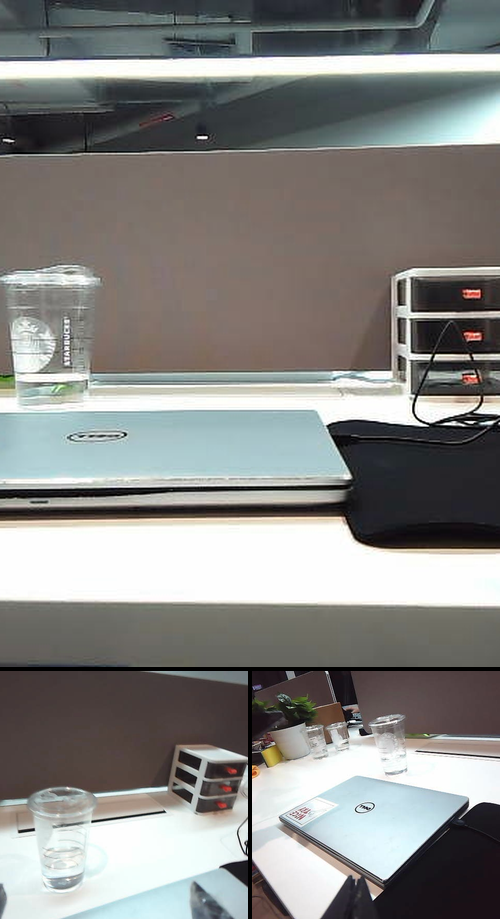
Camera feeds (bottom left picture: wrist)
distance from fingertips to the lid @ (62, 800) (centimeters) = 24.9
